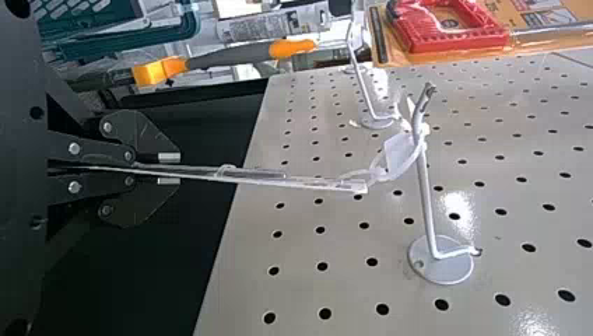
Q1. What depth does the camera see the hook at column 424, row 182 at?
a) 7 centimetres
b) 14 centimetres
c) 10 centimetres
d) 5 centimetres
A1. b)

Q2. Depth reading at the spot at pixel column 458, row 244?
a) 18 centimetres
b) 28 centimetres
c) 11 centimetres
d) 7 centimetres
A2. a)

Q3. Give me the difference in range between the spot at pixel column 403, row 59 and the spot at pixel column 276, row 310, the first being farther.
a) 9 centimetres
b) 28 centimetres
c) 16 centimetres
A3. a)

Q4. Kindly provide the distance between the spot at pixel column 458, row 244 and the hook at column 424, row 182.
a) 11 centimetres
b) 6 centimetres
A4. b)

